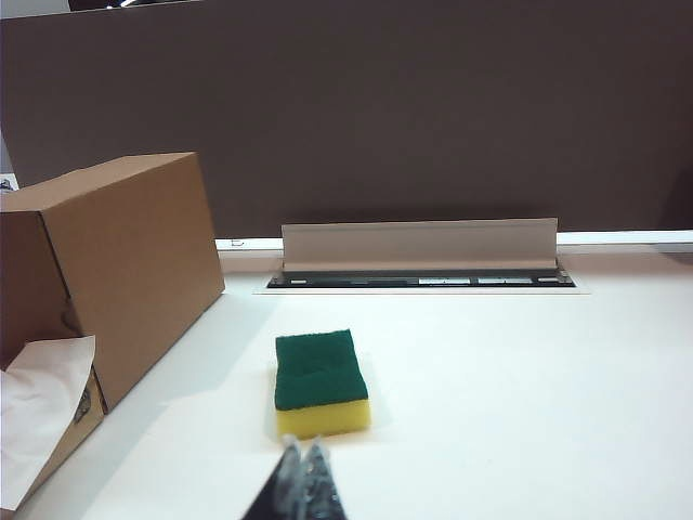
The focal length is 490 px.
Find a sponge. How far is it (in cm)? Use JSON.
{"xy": [321, 382], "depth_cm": 38.2}
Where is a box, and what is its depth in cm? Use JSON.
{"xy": [118, 261], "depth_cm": 42.0}
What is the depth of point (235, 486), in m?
0.328
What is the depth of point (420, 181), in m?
0.678
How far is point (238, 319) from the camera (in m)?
0.553
